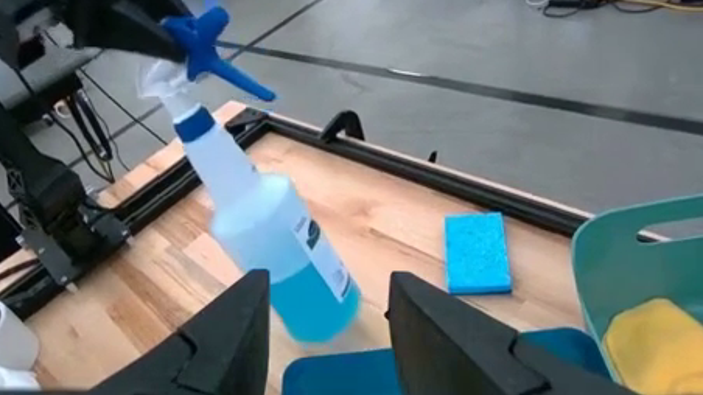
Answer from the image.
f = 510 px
Query: Scanning this image right to left, as in Arabic, would you reach the blue sponge at (478, 272) after or before the centre?
(1) before (2) after
Result: 1
Query: Would someone who claims the blue sponge at (478, 272) lies right of the image centre be mistaken?
(1) yes (2) no
Result: 2
